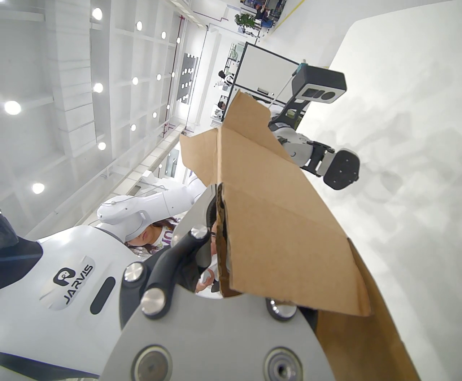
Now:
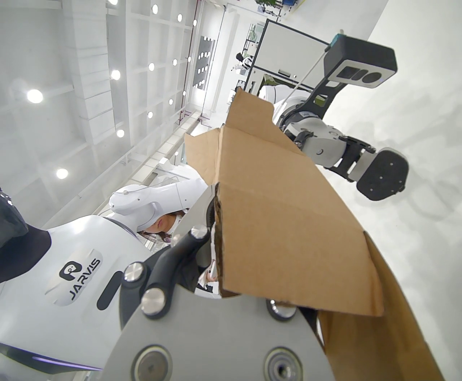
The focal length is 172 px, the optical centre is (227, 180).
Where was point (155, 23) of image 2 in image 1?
[139, 39]
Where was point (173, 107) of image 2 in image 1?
[157, 120]
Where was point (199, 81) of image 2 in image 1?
[182, 96]
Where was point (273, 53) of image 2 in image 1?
[253, 72]
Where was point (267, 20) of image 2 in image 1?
[247, 43]
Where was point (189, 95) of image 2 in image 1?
[173, 108]
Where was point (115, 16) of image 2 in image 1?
[99, 31]
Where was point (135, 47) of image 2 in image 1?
[119, 62]
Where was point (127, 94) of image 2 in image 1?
[110, 107]
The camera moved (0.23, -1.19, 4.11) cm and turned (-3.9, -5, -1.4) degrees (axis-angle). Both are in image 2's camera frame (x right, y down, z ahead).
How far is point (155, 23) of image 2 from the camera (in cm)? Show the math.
Same point in image 1: (139, 39)
Lens distortion: too large to triangulate
Depth ≈ 413.7 cm
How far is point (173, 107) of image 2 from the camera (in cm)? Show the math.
Same point in image 1: (157, 120)
Lens distortion: small
With the camera's turn undone = (157, 120) rotated by (3.9, 5, 1.4) degrees = (174, 107)
Disparity in x = 174 − 173 = 1 px, too small to triangulate
Depth ≈ 621.2 cm
